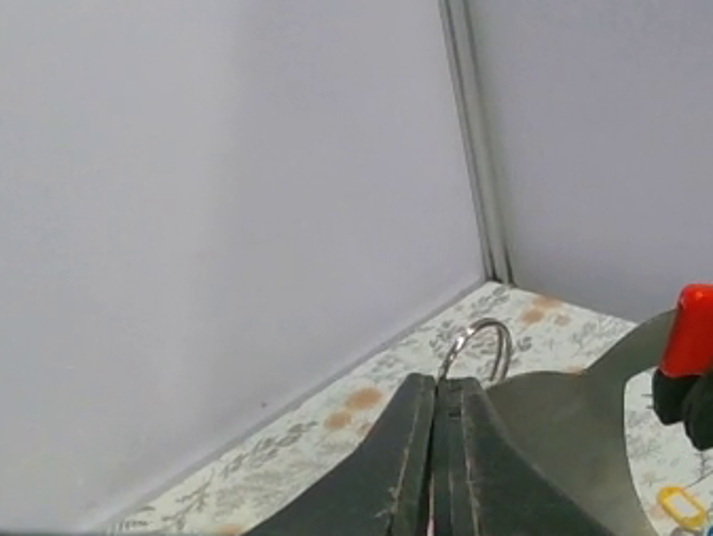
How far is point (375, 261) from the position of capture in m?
0.962

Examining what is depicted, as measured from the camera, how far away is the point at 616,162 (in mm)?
868

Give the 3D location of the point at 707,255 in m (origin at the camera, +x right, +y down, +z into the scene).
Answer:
(0.366, -0.014, 0.823)

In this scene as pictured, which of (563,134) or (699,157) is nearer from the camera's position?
(699,157)

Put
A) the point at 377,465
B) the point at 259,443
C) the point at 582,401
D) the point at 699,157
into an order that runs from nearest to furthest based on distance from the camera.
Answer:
the point at 377,465
the point at 582,401
the point at 699,157
the point at 259,443

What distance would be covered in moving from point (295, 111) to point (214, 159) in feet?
0.332

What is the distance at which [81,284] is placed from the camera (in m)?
0.752

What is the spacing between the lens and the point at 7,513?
0.752 metres

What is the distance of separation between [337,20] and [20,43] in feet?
1.022

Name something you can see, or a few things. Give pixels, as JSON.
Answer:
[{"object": "small wire ring", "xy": [483, 348]}]

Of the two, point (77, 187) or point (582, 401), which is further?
point (77, 187)

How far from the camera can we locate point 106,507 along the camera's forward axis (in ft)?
2.641

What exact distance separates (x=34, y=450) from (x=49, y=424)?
0.99 inches

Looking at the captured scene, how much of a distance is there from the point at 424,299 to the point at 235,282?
0.267 metres

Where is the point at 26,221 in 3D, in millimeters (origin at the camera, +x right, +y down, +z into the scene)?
(-270, -38, 713)

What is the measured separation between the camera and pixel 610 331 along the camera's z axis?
872 millimetres

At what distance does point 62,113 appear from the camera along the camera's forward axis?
71.3cm

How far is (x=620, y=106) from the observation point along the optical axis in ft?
2.730
